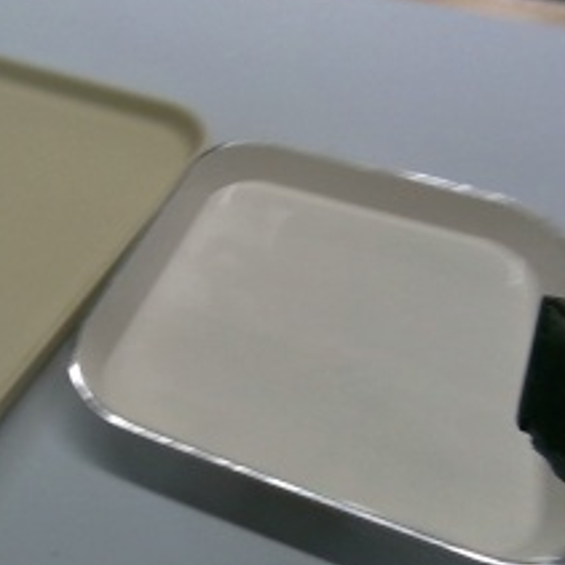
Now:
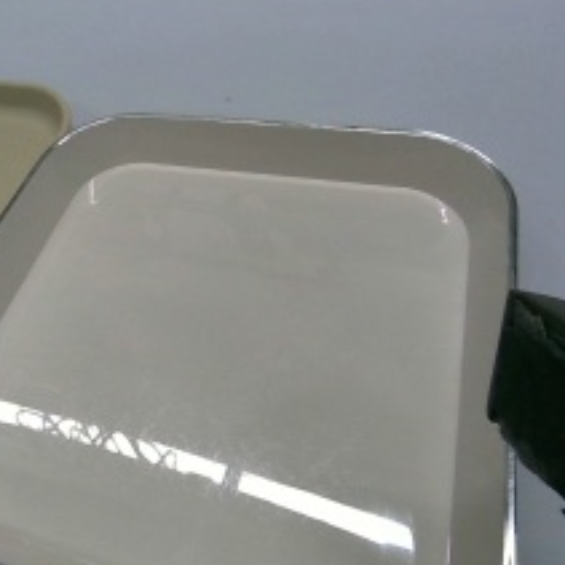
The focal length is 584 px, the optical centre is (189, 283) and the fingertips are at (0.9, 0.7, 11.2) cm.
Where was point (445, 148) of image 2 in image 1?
[525, 214]
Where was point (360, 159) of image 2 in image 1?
[454, 211]
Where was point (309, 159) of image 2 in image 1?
[410, 204]
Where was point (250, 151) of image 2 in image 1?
[362, 189]
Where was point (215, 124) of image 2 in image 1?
[335, 163]
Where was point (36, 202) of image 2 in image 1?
[181, 203]
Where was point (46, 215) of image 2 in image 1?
[189, 211]
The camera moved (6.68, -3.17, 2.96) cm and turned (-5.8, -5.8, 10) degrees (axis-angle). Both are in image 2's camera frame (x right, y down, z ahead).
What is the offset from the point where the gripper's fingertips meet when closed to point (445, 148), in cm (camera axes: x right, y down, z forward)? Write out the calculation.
Match in image 1: (525, 214)
Lens distortion: small
With the camera's turn undone = (525, 214) rotated by (5.8, 5.8, -10) degrees = (593, 78)
Parallax in x = 593 - 445 = 148 px
Pixels from centre = 593 - 189 = 404 px
Depth = (focal length * move right - pixels from centre * move ahead) / parallax = (584 * 6.68 - 404 * 2.96) / 148 = (3901.12 - 1195.84) / 148 = 2705.28 / 148 = 18.3 cm
Right of the camera = (x - centre x) * depth / focal length = (445 - 189) * 18.3 / 584 = 8.0 cm
Down from the camera = (y - centre y) * depth / focal length = (148 - 283) * 18.3 / 584 = -4.2 cm
From the fingertips = (right, down, depth) - fingertips = (8.0, -4.2, 18.3) - (0.9, 0.7, 11.2) = (7.1, -4.9, 7.1) cm
Between the fingers? no
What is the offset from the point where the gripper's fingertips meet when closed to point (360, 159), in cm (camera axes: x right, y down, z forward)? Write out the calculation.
Match in image 1: (454, 211)
Lens distortion: small
With the camera's turn undone = (454, 211) rotated by (5.8, 5.8, -10) degrees = (512, 91)
Parallax in x = 512 - 360 = 152 px
Pixels from centre = 512 - 189 = 323 px
Depth = (focal length * move right - pixels from centre * move ahead) / parallax = (584 * 6.68 - 323 * 2.96) / 152 = (3901.12 - 956.08) / 152 = 2945.04 / 152 = 19.4 cm
Right of the camera = (x - centre x) * depth / focal length = (360 - 189) * 19.4 / 584 = 5.7 cm
Down from the camera = (y - centre y) * depth / focal length = (159 - 283) * 19.4 / 584 = -4.1 cm
From the fingertips = (right, down, depth) - fingertips = (5.7, -4.1, 19.4) - (0.9, 0.7, 11.2) = (4.8, -4.8, 8.2) cm
Between the fingers? no
